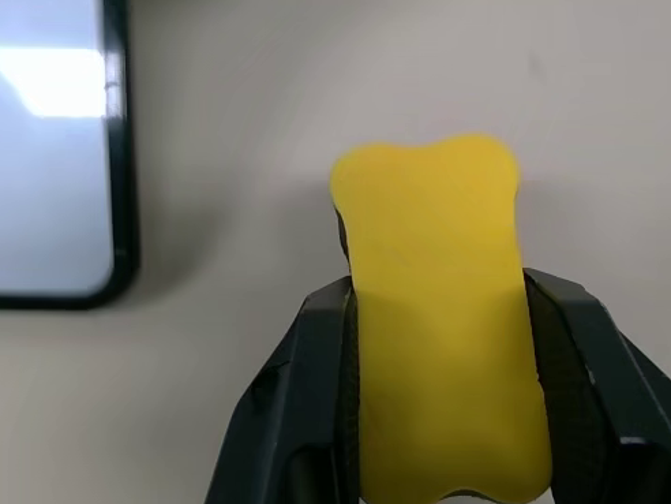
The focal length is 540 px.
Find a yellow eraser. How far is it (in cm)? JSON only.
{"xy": [452, 396], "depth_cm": 8.2}
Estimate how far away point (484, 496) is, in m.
0.081
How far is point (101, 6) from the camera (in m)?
0.095
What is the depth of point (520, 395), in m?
0.082
